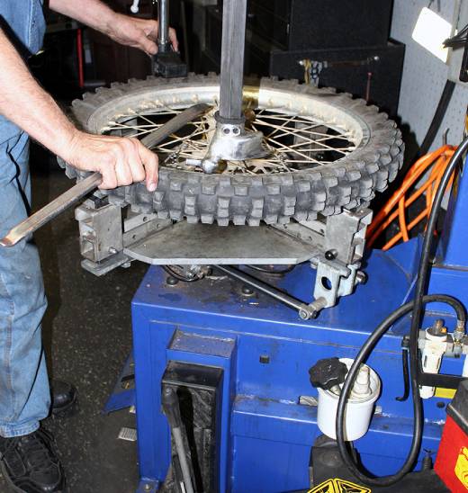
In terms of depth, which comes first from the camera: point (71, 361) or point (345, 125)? point (345, 125)
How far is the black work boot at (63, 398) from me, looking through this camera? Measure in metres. 2.26 metres
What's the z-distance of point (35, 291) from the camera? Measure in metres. 2.00 metres
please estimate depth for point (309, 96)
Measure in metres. 2.01 metres
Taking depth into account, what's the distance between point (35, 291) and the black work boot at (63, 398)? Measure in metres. 0.35 metres
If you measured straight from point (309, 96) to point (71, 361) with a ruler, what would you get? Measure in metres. 0.86 metres
